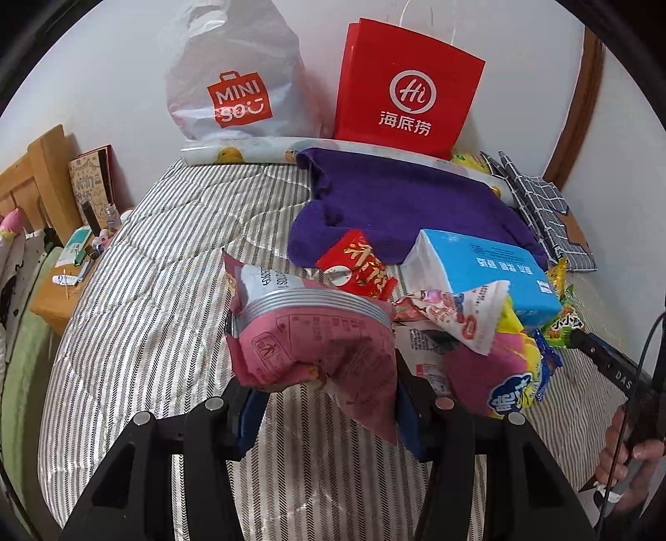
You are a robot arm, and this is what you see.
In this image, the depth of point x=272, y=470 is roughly 12 cm.
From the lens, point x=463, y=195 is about 38 cm away.
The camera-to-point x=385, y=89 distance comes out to 32 cm.
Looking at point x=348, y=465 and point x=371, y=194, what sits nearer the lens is point x=348, y=465.
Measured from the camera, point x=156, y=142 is 43 cm away.
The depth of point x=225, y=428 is 7 cm.
